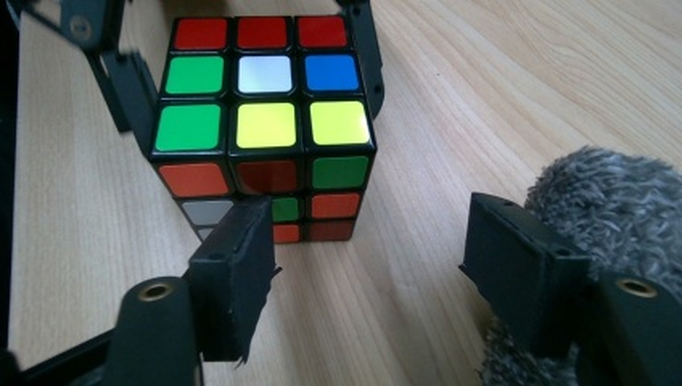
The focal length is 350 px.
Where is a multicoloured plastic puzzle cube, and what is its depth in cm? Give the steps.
Location: (266, 132)
Edge pixels: (154, 131), (371, 127)
Size in the image = √((371 - 154)² + (131 - 127)²) = 217 px
Physical size ≈ 4.9 cm
Depth = focal length × physical size / size in the image = 350 × 4.9 / 217 = 7.9 cm
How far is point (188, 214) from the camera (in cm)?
9.6
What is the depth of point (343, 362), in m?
0.115
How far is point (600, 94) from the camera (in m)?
0.187
